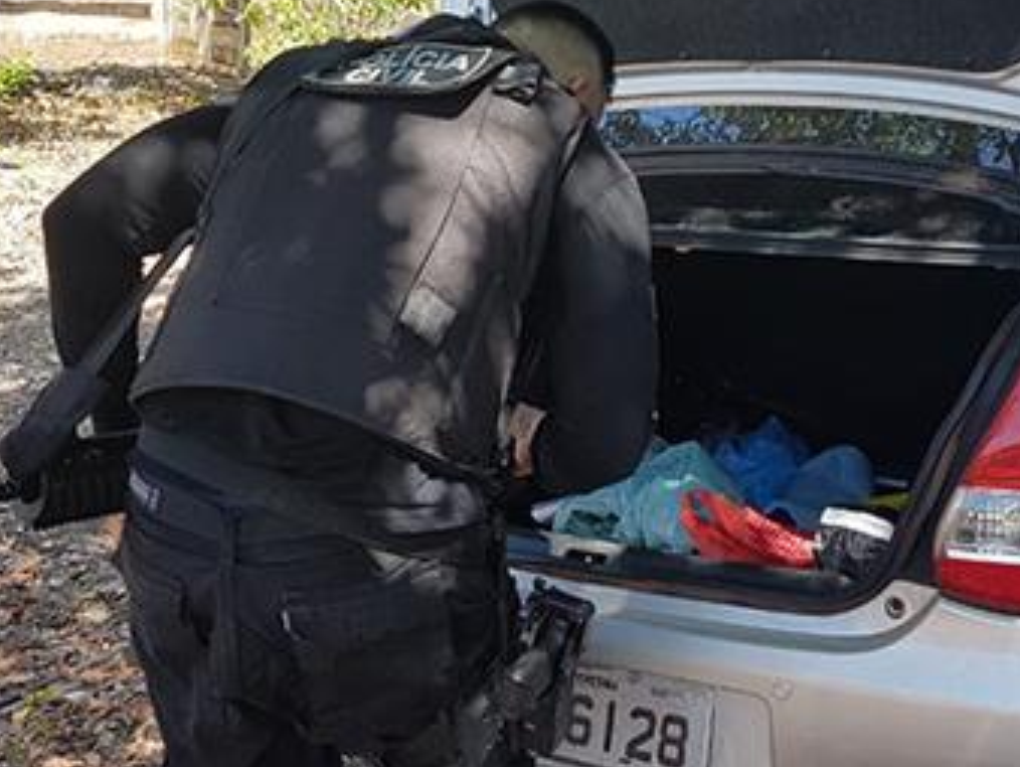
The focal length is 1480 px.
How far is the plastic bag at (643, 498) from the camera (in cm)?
260.1
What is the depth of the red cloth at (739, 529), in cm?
236.5
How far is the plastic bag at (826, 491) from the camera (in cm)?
296.7
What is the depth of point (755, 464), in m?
3.064
